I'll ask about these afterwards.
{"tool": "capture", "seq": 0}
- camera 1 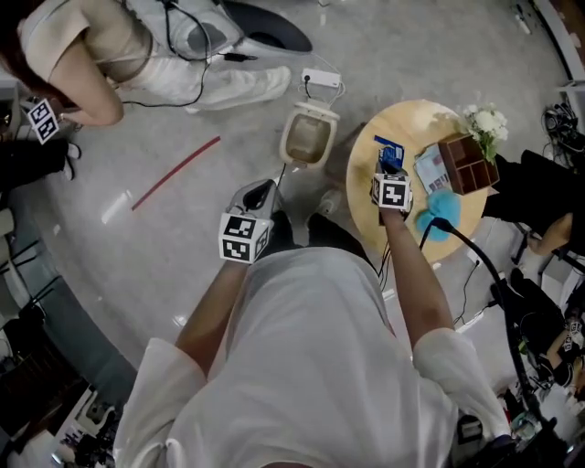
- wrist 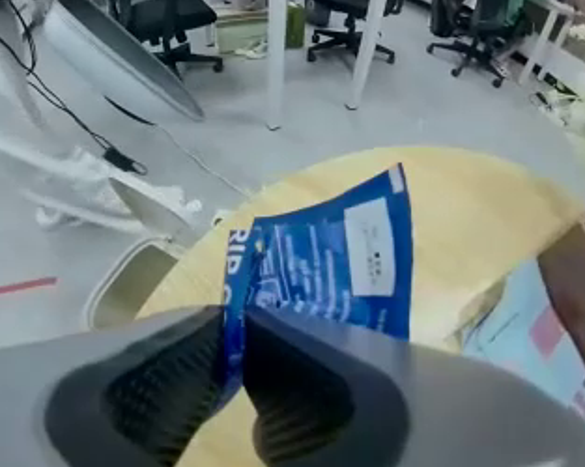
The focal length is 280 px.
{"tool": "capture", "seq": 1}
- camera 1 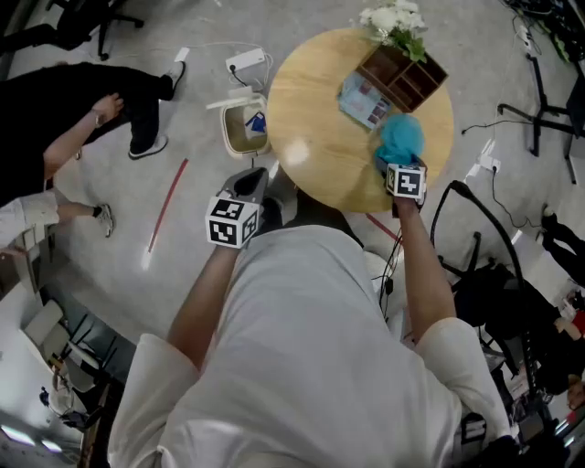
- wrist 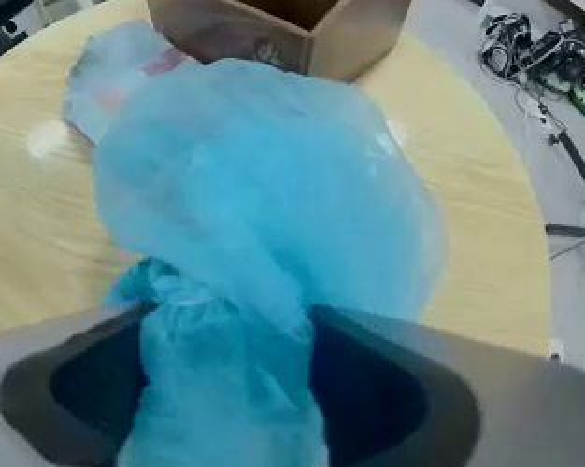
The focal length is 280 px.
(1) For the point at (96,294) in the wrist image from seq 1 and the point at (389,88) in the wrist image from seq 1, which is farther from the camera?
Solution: The point at (389,88) in the wrist image from seq 1
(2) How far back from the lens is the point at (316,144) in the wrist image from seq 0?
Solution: 130 centimeters
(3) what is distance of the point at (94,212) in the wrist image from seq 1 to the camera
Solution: 15 centimeters
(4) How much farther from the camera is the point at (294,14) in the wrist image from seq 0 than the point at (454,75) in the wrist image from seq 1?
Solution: 137 centimeters
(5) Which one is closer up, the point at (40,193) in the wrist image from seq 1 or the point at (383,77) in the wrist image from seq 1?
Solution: The point at (40,193) in the wrist image from seq 1
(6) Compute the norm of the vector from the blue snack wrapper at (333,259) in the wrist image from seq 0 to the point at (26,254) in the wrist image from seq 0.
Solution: 128 centimeters
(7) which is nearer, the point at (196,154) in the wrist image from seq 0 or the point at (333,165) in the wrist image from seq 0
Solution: The point at (333,165) in the wrist image from seq 0
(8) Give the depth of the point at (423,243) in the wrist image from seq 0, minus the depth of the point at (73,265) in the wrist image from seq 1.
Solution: 11 centimeters
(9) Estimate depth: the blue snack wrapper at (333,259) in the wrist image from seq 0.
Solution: 12 centimeters
